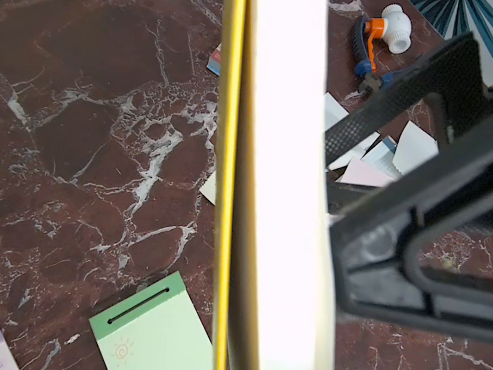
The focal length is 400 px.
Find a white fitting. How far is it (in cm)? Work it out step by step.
Pixel: (396, 36)
Opposite edges: (396, 4), (396, 54)
Span in pixels = 54 − 4 = 50 px
True span ≈ 7.5 cm
Depth = focal length × true span / span in pixels = 400 × 7.5 / 50 = 60.0 cm
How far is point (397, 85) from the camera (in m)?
0.139
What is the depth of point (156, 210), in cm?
43.4
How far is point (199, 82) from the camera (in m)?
0.521
